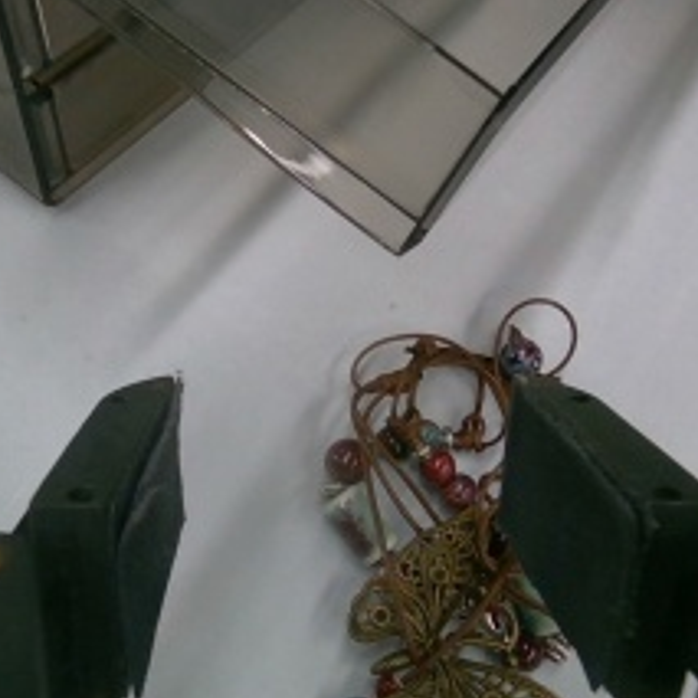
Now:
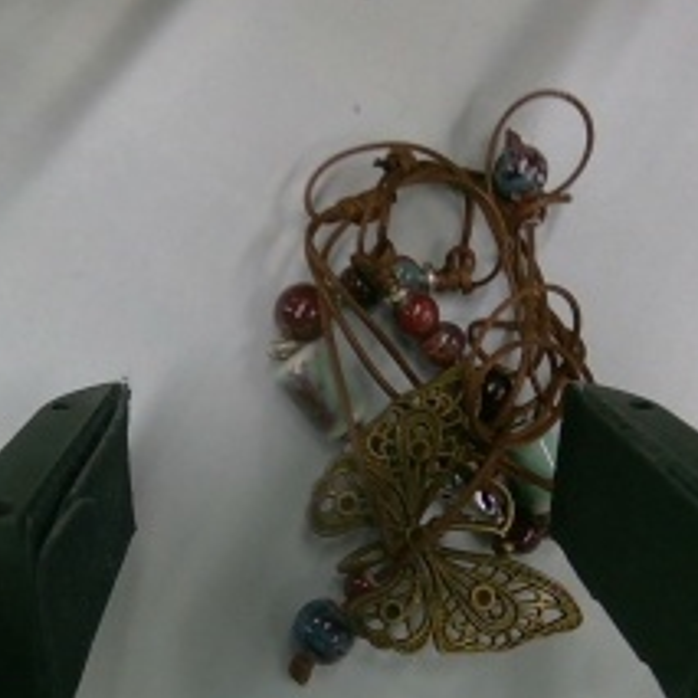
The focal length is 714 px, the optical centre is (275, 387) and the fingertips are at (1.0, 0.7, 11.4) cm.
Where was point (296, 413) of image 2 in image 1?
[340, 540]
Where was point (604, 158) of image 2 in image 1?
[589, 351]
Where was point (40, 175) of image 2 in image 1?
[150, 348]
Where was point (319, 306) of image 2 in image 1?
[360, 456]
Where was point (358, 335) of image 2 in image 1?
[391, 481]
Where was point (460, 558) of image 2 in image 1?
[473, 668]
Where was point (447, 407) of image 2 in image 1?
[462, 542]
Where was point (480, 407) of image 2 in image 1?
[488, 543]
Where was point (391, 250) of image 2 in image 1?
[418, 416]
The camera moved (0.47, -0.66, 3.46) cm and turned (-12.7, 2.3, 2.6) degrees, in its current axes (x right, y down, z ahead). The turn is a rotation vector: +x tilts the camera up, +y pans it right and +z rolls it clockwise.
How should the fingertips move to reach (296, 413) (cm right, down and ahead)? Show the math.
In image 1: (340, 540)
Lens distortion: small
Corrected for the turn = (340, 540) rotated by (12.7, -2.3, -2.6) degrees = (313, 377)
Shift in y = 377 - 413 = -36 px
Pixels from centre = 377 - 387 = -10 px
Depth = (focal length * move down - pixels from centre * move ahead) / shift = (714 * (-0.66) - (-10) * 3.46) / (-36) = (-471.24 - (-34.6)) / (-36) = -436.64 / (-36) = 12.1 cm
Right of the camera = (x - centre x) * depth / focal length = (296 - 275) * 12.1 / 714 = 0.4 cm
Down from the camera = (y - centre y) * depth / focal length = (413 - 387) * 12.1 / 714 = 0.4 cm
Offset = (right, down, depth) - fingertips = (0.4, 0.4, 12.1) - (1.0, 0.7, 11.4) = (-0.6, -0.3, 0.7) cm
Is that point where the fingertips would close? maybe
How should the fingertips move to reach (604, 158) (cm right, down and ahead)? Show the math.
In image 1: (589, 351)
Lens distortion: small
Corrected for the turn = (589, 351) rotated by (12.7, -2.3, -2.6) degrees = (561, 176)
Shift in x = 561 - 604 = -43 px
Pixels from centre = 561 - 275 = 286 px
Depth = (focal length * move right - pixels from centre * move ahead) / shift = (714 * 0.47 - 286 * 3.46) / (-43) = (335.58 - 989.56) / (-43) = -653.98 / (-43) = 15.2 cm
Right of the camera = (x - centre x) * depth / focal length = (604 - 275) * 15.2 / 714 = 7.0 cm
Down from the camera = (y - centre y) * depth / focal length = (158 - 387) * 15.2 / 714 = -4.9 cm
Offset = (right, down, depth) - fingertips = (7.0, -4.9, 15.2) - (1.0, 0.7, 11.4) = (6.0, -5.6, 3.8) cm
Is that point where the fingertips would close? no
